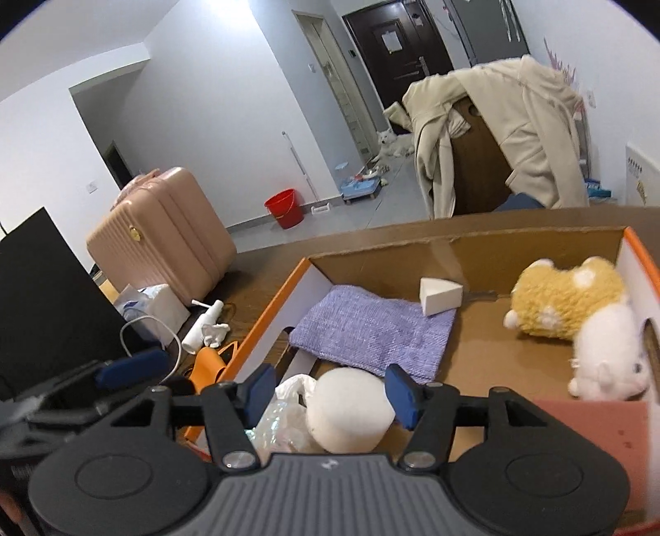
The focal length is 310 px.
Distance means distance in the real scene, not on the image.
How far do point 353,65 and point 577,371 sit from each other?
434.6 cm

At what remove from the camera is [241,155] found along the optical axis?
8.854 feet

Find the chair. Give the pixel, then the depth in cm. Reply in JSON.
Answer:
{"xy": [474, 165], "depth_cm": 76.0}

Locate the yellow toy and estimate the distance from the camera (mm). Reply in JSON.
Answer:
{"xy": [565, 301], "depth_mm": 176}

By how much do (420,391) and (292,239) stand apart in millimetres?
2594

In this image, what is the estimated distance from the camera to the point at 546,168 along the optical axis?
0.62m

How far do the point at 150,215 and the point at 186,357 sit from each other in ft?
0.75

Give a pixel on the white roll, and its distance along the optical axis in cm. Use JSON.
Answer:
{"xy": [347, 408], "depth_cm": 19.5}

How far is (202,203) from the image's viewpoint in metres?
0.49

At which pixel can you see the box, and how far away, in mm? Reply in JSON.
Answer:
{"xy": [454, 248], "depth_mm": 257}

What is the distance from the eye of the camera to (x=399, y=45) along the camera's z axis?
3042 millimetres

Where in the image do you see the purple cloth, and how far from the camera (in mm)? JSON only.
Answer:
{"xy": [371, 334], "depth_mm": 259}

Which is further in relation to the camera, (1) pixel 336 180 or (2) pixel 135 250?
(1) pixel 336 180

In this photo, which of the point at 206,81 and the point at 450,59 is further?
the point at 450,59

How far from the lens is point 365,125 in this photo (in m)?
3.42

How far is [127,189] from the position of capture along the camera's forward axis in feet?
1.55

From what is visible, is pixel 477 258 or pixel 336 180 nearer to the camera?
pixel 477 258

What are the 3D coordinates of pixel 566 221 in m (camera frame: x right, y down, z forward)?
(0.302, -0.099, 0.301)

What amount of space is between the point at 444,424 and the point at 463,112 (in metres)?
0.90

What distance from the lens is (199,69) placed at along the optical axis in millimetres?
2098

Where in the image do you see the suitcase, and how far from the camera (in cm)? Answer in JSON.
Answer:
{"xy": [161, 235], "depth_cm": 42.6}

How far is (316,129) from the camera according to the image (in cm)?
240.2

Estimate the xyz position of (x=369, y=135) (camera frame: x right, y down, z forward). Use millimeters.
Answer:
(473, -2048, 3478)
